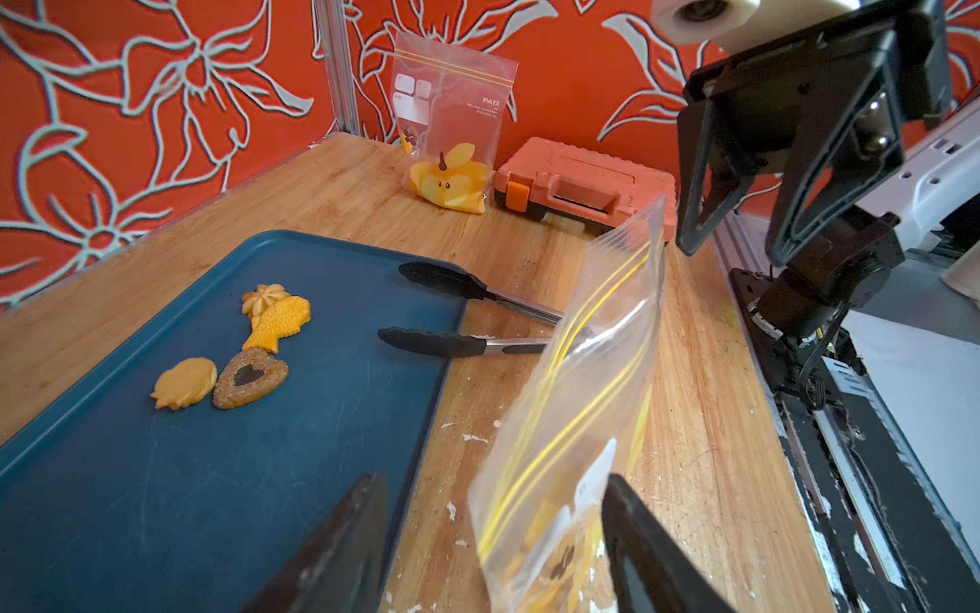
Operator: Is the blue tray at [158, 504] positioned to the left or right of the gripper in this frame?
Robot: From what I can see, left.
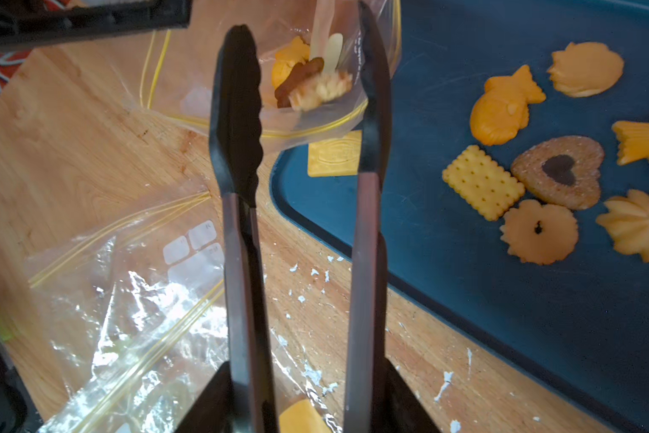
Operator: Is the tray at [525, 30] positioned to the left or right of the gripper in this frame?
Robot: From what I can see, right.
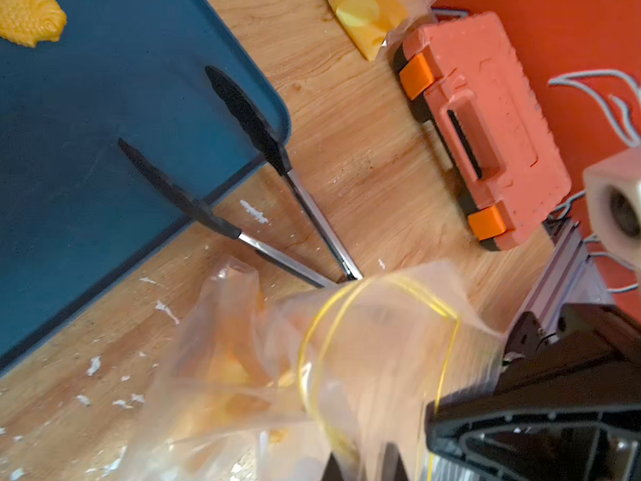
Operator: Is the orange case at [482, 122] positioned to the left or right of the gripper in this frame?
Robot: From what I can see, right.
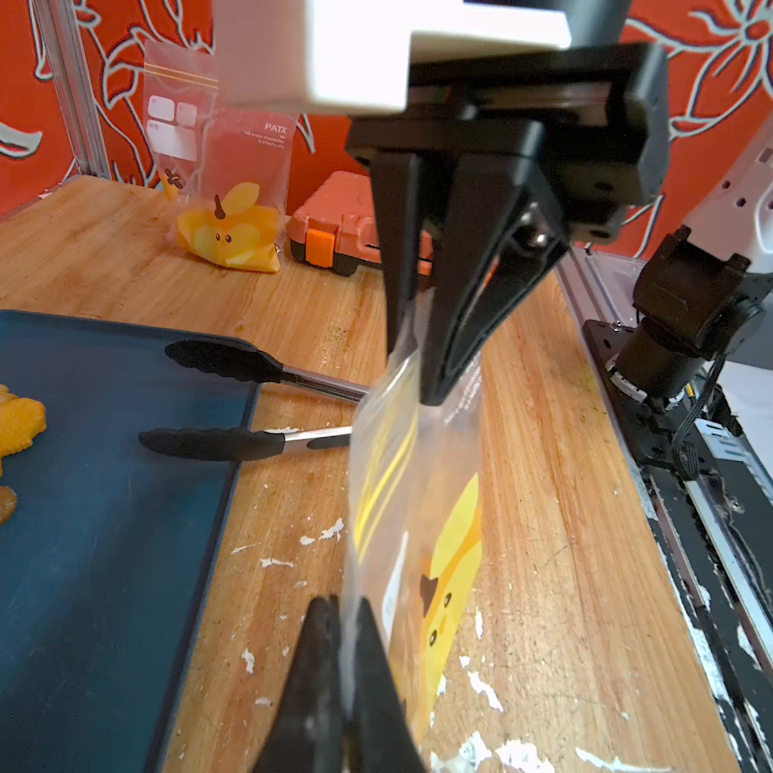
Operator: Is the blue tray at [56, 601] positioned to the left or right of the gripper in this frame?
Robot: From what I can see, left.
